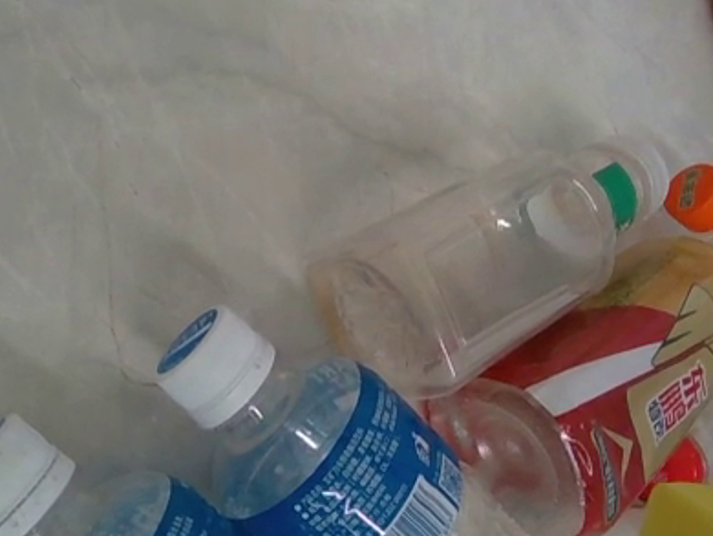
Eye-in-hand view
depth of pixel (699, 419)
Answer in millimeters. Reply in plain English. Looking through the camera, pixel (699, 419) is about 323mm away.
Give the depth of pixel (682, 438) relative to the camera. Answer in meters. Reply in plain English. The depth of pixel (682, 438) is 0.282m.
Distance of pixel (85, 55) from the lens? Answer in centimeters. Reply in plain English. The distance between the lens and pixel (85, 55) is 22.6cm.
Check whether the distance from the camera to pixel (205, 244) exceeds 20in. Nope
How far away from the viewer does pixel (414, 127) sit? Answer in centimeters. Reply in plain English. The depth of pixel (414, 127) is 30.4cm.
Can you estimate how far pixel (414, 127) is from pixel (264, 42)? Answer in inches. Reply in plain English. A string stretched from pixel (264, 42) to pixel (414, 127) would measure 2.9in.
